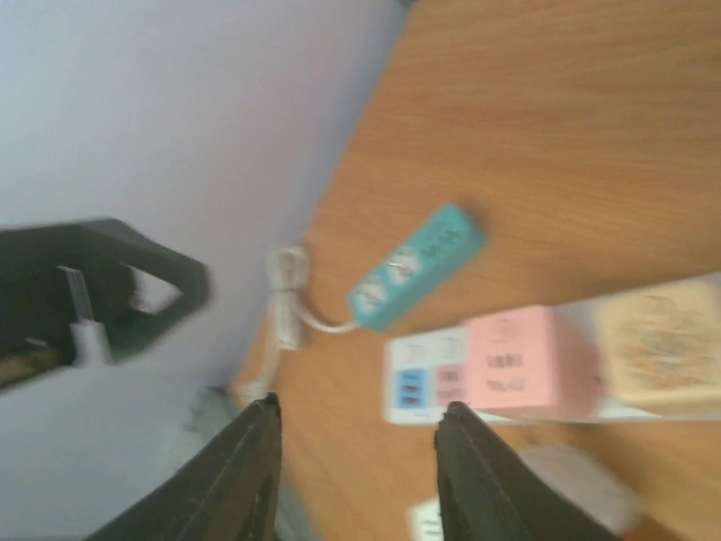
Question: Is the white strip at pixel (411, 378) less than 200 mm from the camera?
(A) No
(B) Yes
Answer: A

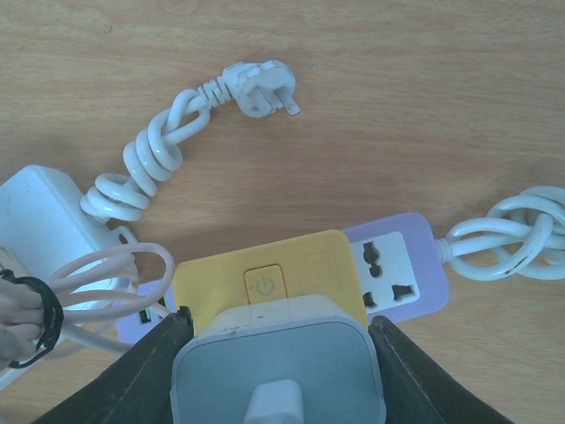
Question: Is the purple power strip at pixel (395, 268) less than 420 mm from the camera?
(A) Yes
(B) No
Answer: A

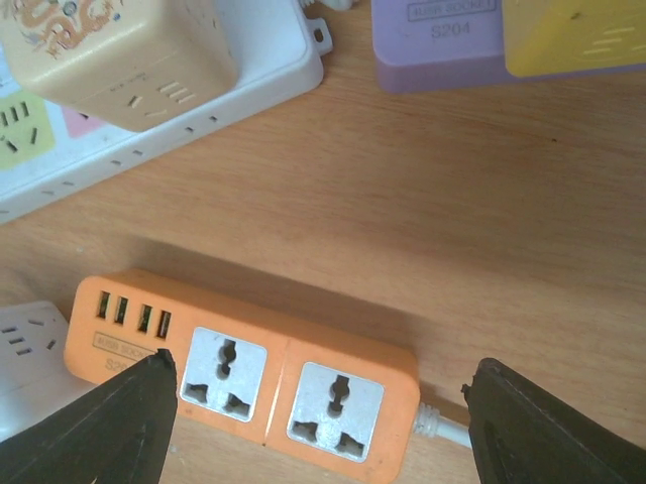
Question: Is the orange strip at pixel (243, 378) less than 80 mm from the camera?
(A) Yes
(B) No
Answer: B

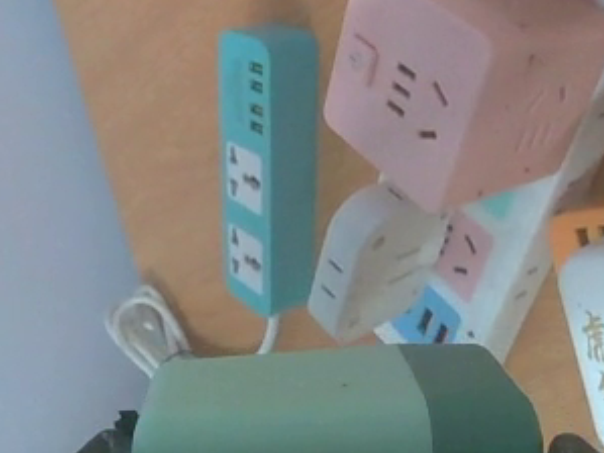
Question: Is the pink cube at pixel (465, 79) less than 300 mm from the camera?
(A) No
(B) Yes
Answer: B

